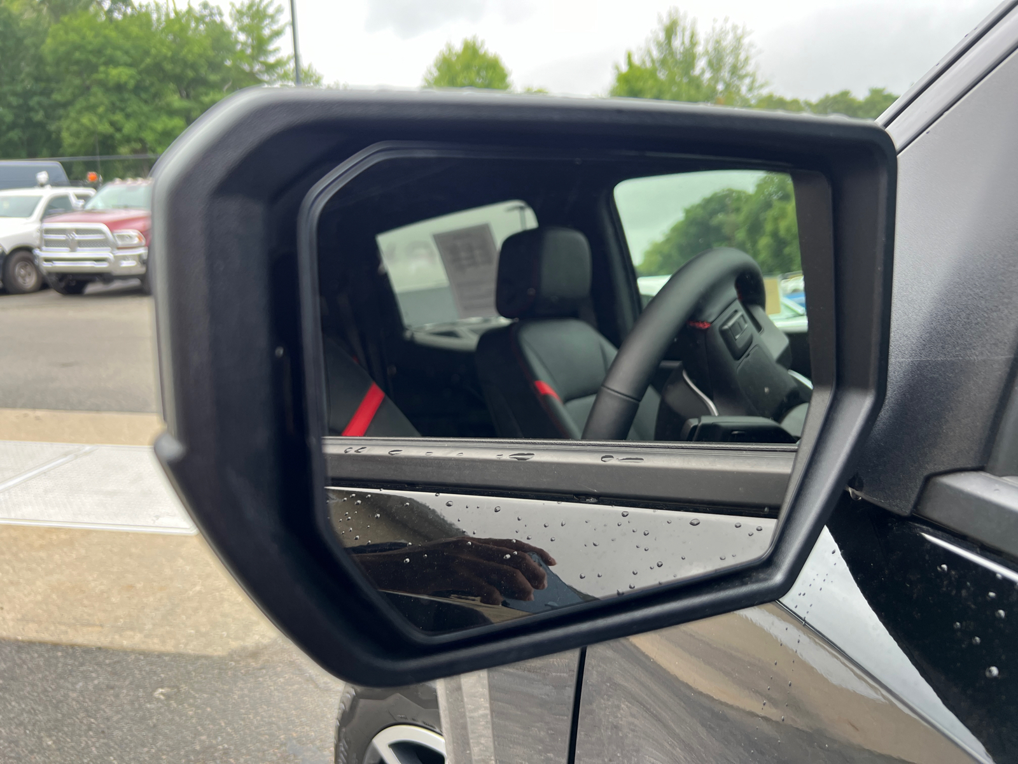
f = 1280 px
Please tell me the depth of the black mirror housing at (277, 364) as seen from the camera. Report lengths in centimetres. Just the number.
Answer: 45.1
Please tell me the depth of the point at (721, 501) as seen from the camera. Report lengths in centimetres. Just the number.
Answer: 54.0
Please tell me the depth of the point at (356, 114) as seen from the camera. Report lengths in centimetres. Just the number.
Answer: 44.2
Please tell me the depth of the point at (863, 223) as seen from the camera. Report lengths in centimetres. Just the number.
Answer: 50.1
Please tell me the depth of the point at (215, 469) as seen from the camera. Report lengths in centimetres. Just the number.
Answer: 43.4
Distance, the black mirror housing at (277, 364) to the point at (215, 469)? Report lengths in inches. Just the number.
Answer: 1.7
